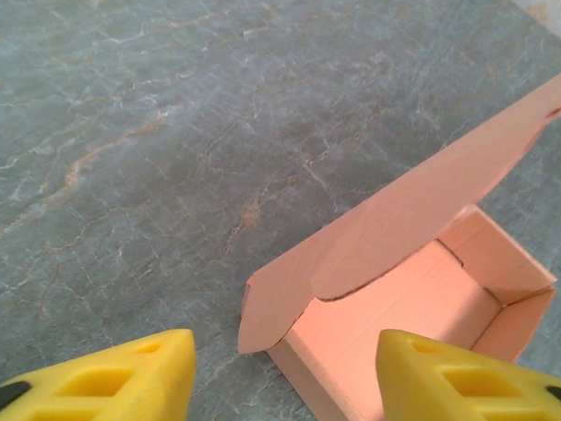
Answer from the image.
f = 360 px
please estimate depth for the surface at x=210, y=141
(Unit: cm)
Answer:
26.6 centimeters.
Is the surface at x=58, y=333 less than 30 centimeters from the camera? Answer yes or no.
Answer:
Yes.
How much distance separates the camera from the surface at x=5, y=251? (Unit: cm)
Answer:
19.2 centimeters.
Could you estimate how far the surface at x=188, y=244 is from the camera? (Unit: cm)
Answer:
21.7 centimeters.
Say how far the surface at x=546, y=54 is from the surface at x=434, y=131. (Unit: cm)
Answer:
29.1 centimeters.
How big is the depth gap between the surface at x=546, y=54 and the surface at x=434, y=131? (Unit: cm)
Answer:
14.6 centimeters.
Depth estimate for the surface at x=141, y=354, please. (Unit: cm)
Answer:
7.6 centimeters.
